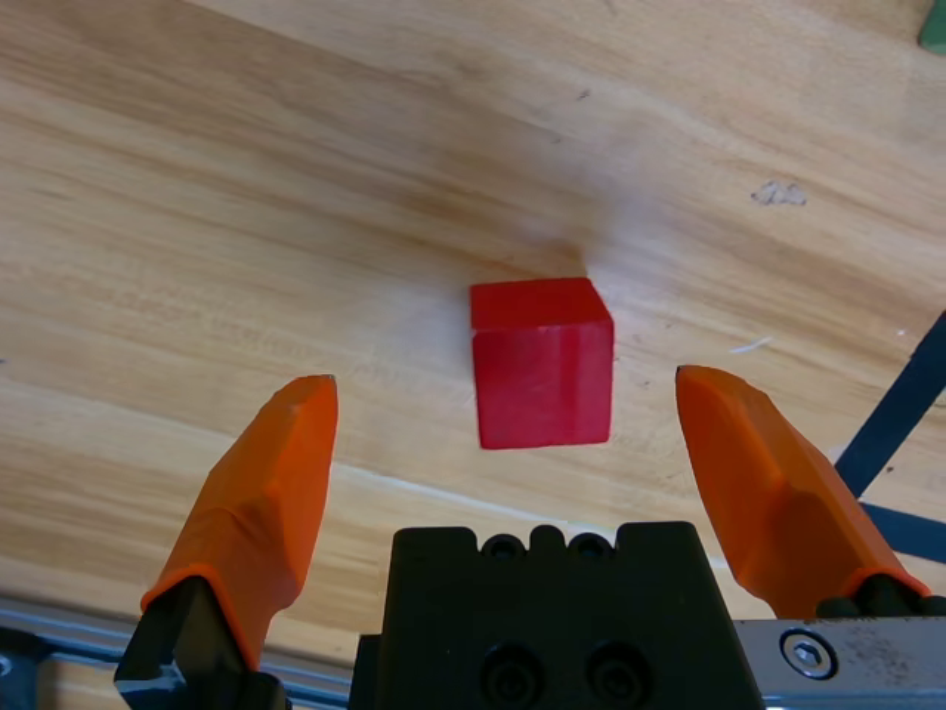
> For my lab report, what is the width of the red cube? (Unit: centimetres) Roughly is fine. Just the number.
4
